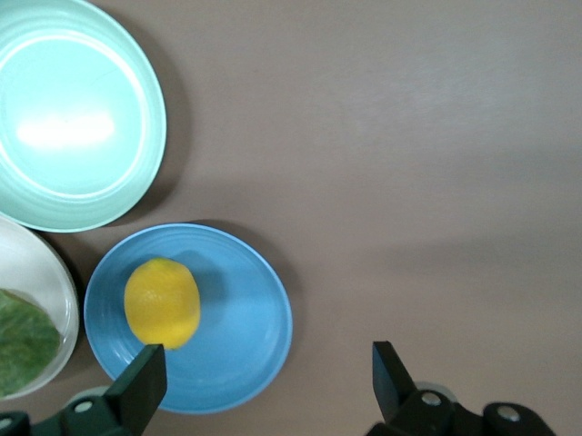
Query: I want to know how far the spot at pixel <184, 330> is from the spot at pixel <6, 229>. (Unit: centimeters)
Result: About 19.1 centimeters apart.
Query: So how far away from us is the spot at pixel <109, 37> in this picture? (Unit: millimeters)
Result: I'd estimate 278 millimeters.
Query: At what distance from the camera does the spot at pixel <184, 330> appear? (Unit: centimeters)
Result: Somewhere near 29.9 centimeters.
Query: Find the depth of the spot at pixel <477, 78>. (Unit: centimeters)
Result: Estimated at 30.6 centimeters.
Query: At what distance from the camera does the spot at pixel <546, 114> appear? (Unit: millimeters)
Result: 312 millimeters or so.
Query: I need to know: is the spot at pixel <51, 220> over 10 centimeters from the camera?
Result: Yes.
